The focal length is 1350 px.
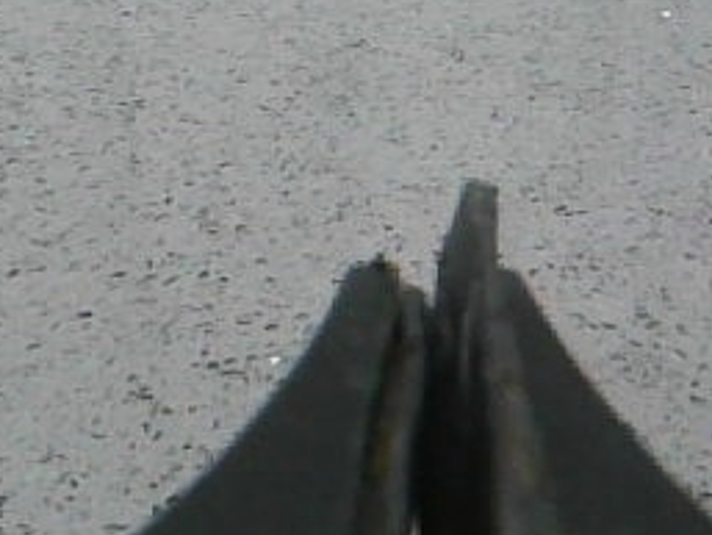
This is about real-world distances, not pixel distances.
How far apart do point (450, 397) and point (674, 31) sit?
0.970 feet

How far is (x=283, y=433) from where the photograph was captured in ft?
0.284

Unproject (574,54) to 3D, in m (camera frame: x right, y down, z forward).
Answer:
(0.060, -0.058, 0.366)

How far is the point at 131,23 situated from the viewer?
1.248 ft

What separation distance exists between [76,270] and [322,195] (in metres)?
0.056

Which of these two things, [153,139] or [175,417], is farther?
[153,139]

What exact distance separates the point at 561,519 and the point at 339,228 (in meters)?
0.217

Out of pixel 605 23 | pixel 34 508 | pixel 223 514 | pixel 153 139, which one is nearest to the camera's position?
pixel 223 514

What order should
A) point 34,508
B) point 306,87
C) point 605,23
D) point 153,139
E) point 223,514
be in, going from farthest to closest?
1. point 605,23
2. point 306,87
3. point 153,139
4. point 34,508
5. point 223,514

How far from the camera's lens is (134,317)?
0.869 ft

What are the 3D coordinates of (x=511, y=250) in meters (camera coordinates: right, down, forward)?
(0.032, -0.003, 0.284)

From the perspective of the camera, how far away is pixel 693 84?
350mm

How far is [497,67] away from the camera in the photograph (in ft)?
1.172

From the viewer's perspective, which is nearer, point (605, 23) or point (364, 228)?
point (364, 228)

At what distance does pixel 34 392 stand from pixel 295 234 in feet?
0.217

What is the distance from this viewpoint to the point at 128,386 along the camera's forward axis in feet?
0.814

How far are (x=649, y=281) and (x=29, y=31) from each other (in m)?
0.191

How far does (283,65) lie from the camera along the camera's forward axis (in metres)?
0.357

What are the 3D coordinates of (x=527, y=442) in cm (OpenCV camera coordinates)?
(1.1, 1.1, 8.5)

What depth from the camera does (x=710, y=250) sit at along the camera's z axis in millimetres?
284

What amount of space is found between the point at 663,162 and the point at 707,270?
1.76 inches

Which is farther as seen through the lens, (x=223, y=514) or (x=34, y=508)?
(x=34, y=508)

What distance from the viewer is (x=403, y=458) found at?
9.8 centimetres
